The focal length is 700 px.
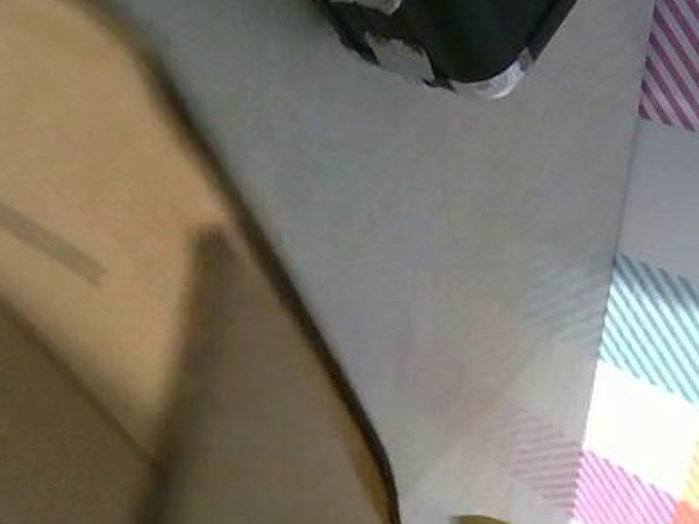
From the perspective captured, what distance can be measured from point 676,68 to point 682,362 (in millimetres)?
183

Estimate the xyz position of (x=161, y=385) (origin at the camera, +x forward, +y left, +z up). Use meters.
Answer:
(0.211, 0.055, -0.037)

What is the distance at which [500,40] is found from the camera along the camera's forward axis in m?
0.17

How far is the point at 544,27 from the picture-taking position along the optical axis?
0.577 ft

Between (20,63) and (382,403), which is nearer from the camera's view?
(20,63)

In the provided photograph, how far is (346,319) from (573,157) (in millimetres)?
154

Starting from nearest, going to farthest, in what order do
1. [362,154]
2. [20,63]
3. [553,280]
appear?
1. [20,63]
2. [362,154]
3. [553,280]

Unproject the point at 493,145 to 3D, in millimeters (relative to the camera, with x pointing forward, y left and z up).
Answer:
(295, -61, 49)

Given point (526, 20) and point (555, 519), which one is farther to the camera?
point (555, 519)

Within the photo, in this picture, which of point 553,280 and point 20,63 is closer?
point 20,63

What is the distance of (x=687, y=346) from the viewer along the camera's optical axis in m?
0.42

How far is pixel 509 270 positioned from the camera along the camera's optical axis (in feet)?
1.13

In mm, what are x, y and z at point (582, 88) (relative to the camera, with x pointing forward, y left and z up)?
(327, -111, 83)

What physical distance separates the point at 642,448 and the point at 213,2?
429mm

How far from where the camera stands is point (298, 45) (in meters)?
0.21

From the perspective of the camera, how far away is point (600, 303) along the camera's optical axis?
0.44 m

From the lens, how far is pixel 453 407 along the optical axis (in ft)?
1.17

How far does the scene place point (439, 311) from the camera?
31.4 centimetres

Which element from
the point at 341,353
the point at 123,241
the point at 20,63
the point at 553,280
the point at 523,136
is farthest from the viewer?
the point at 553,280

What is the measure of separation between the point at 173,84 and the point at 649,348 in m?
0.36

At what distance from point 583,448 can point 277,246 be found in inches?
15.15

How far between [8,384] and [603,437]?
437 mm

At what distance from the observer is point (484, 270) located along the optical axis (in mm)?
327
